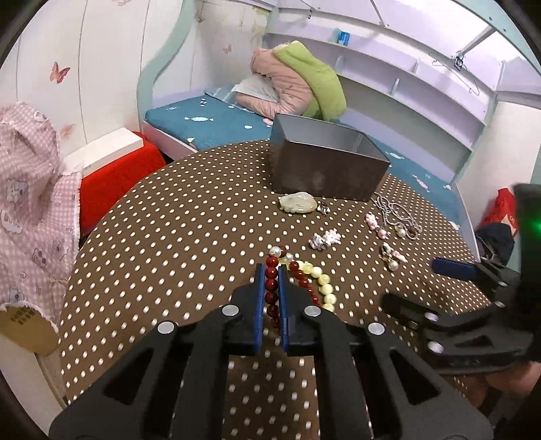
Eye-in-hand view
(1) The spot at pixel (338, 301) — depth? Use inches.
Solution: 6.4 inches
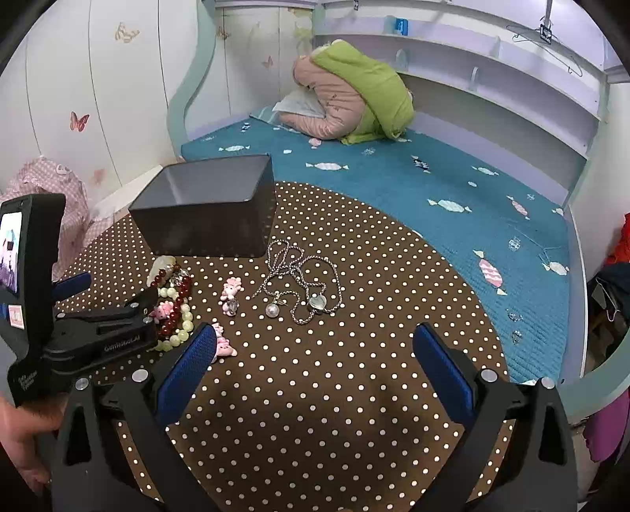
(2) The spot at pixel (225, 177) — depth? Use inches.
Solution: 8.6 inches
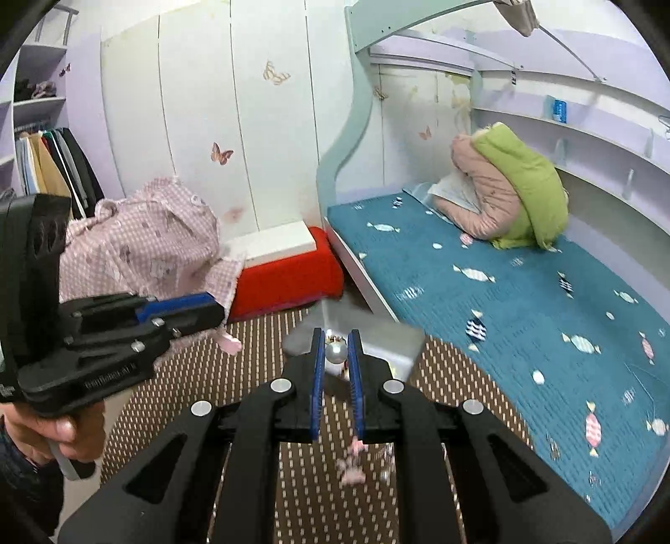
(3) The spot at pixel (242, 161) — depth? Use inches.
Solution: 48.5 inches
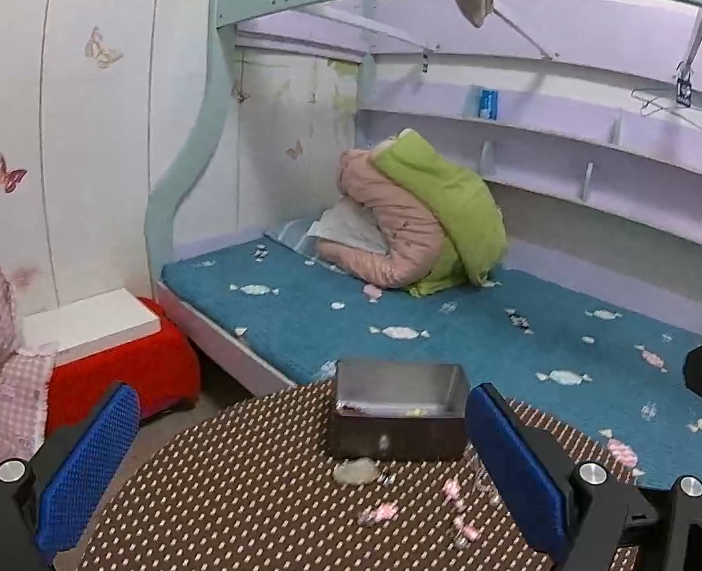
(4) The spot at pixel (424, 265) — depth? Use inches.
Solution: 55.3 inches
